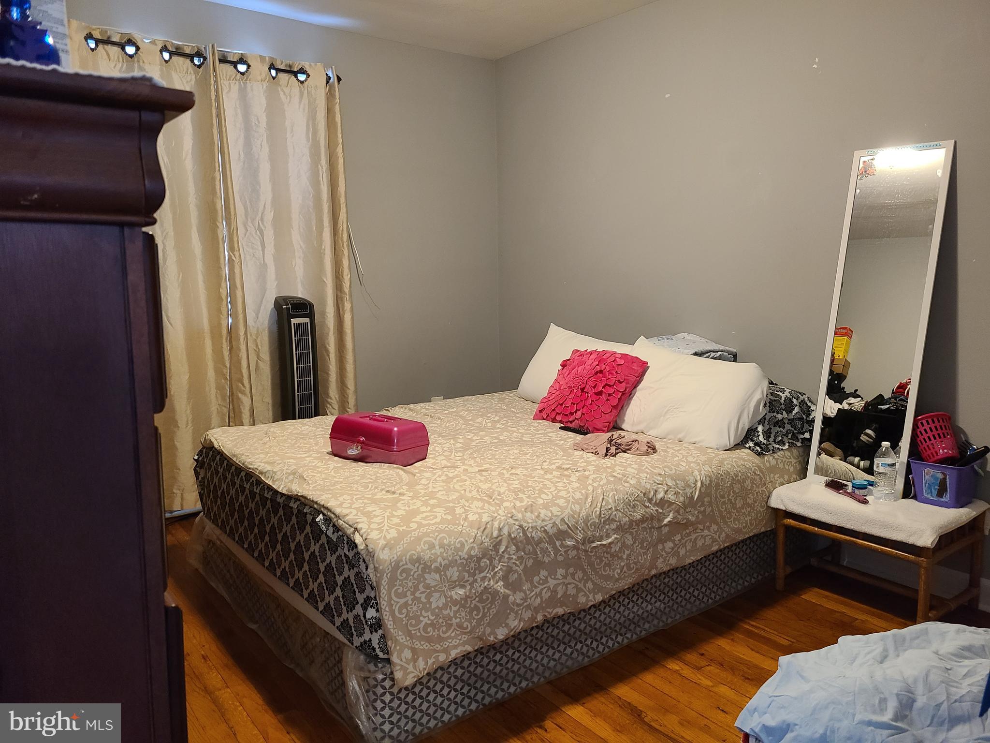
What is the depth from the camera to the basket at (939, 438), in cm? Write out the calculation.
Opposite edges: (929, 413), (941, 463)
Physical size across the line of sight ≈ 17.9 cm
Apparent size = √((941 − 929)² + (463 − 413)²) = 51 px
Focal length ≈ 740 px
Depth = focal length × physical size / apparent size = 740 × 17.9 / 51 = 259.7 cm
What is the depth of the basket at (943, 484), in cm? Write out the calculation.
Opposite edges: (912, 481), (976, 481)
Physical size across the line of sight ≈ 22.2 cm
Apparent size = 976 − 912 = 64 px
Depth = focal length × physical size / apparent size = 740 × 22.2 / 64 = 256.7 cm
